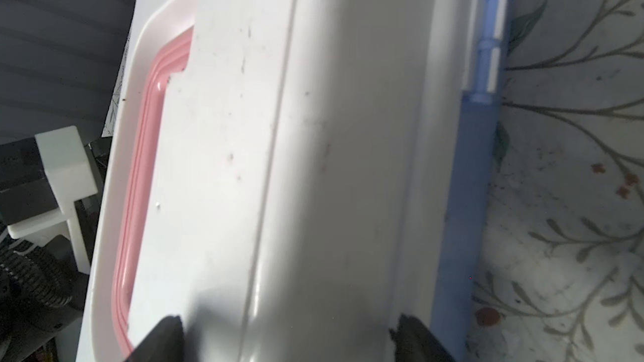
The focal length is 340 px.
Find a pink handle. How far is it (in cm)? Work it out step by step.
Location: (171, 60)
Edges: (116, 335), (172, 39)
Size in pixels = √((172 - 116)² + (335 - 39)²) = 301 px
Physical size ≈ 12.5 cm
Distance = focal length · physical size / size in pixels = 340 · 12.5 / 301 = 14.1 cm
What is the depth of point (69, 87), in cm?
62.6
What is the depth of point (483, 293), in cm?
15.3
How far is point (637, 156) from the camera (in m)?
0.123
